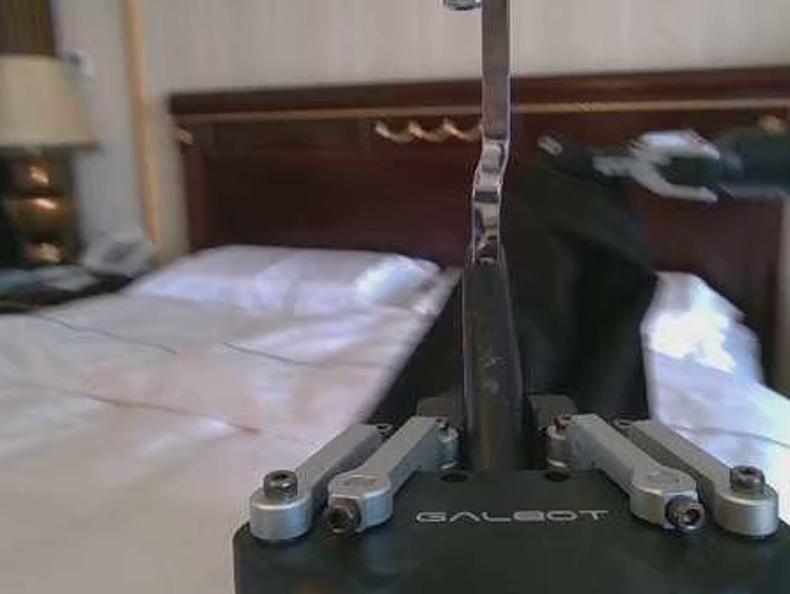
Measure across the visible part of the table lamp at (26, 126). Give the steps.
True size ≈ 61.0 cm
Opposite edges: (11, 226), (38, 55)
Apparent size = sqrt((38 - 11)^2 + (226 - 55)^2) = 173 px
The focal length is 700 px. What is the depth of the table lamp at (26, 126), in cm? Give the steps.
Distance = focal length * true size / apparent size = 700 * 61.0 / 173 = 246.8 cm
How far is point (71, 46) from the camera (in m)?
2.60
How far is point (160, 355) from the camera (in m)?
1.35
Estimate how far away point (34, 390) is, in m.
1.32
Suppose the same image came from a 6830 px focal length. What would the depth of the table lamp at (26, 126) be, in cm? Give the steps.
Distance = focal length * true size / apparent size = 6830 * 61.0 / 173 = 2408.3 cm
